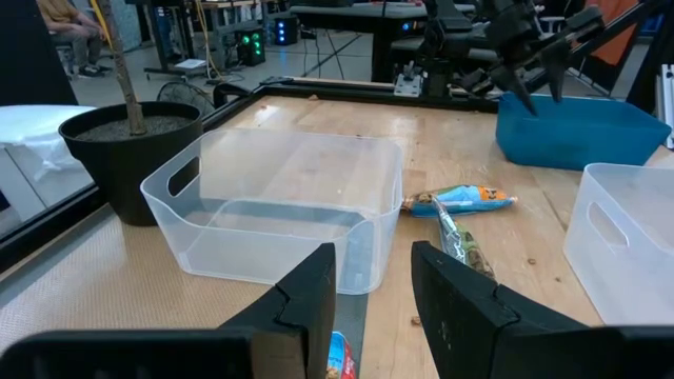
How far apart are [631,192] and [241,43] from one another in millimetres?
4413

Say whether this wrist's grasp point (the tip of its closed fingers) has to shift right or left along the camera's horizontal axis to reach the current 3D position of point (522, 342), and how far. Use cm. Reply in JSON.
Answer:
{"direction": "right", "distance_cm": 1.9}

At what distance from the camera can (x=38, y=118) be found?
1251 millimetres

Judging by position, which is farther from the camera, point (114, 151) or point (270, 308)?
point (114, 151)

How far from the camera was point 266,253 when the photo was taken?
25.2 cm

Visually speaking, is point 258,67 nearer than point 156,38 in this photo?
No

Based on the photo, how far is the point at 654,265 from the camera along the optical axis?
8.01 inches

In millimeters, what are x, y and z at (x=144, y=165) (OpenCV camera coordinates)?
(-169, -24, 294)

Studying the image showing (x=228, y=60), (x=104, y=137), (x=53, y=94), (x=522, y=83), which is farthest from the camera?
(x=228, y=60)

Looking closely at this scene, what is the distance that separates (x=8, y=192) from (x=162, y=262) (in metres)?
1.50

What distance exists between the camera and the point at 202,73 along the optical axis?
3524 mm

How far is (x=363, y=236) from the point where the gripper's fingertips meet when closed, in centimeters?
12.6

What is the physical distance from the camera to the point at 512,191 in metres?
0.41

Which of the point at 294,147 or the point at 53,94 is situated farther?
the point at 53,94

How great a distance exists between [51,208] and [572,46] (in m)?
0.64

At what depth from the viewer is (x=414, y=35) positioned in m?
1.03

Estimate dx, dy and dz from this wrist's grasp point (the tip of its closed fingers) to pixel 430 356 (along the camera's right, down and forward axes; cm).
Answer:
(5.0, 9.0, 11.7)

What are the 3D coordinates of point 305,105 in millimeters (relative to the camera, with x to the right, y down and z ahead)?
(-68, -174, 680)

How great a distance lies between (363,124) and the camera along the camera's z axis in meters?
0.59

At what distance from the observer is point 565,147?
440mm

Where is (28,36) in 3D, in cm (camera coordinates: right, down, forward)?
(-163.5, -82.6, 177.9)

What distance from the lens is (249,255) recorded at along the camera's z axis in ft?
0.84

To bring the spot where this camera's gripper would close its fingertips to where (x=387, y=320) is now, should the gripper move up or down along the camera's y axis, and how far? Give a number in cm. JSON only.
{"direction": "down", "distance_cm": 7.5}

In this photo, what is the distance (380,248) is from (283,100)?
1.754 feet

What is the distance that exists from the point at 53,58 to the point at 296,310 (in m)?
2.58

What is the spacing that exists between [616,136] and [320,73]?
311.9cm

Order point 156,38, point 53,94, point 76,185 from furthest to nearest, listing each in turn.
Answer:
point 156,38, point 53,94, point 76,185
